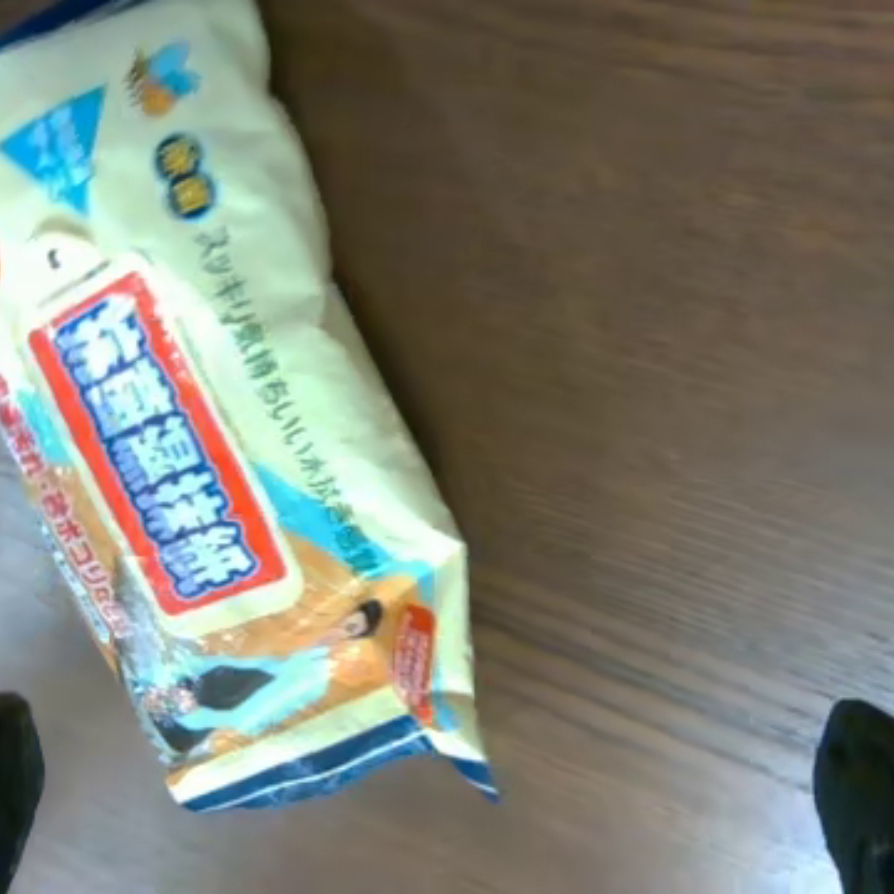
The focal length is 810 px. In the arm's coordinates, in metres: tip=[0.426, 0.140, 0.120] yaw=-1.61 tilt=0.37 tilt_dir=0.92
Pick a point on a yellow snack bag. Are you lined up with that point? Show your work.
Yellow snack bag: pixel (197, 473)
Going straight down, the gripper lands at: (573, 476)
Gap right in the picture ≈ -0.090 m
Gap up in the picture ≈ 0.002 m
Picture right, in the arm's axes = (cos(yaw), sin(yaw)) = (cos(-1.61), sin(-1.61)) = (-0.039, -0.999)
Picture up, in the arm's axes = (-sin(yaw), cos(yaw)) = (0.999, -0.039)
Move = gap right · picture right + gap up · picture up = -0.090 · (-0.039, -0.999) + 0.002 · (0.999, -0.039) = (0.006, 0.090) m
New position = tip + move = (0.426, 0.140) + (0.006, 0.090) = (0.432, 0.230) m
Distance to move = √(0.006² + 0.090²) = 0.090 m
Lined up (within 0.02 m)? 0.090 ≥ 0.02, so no
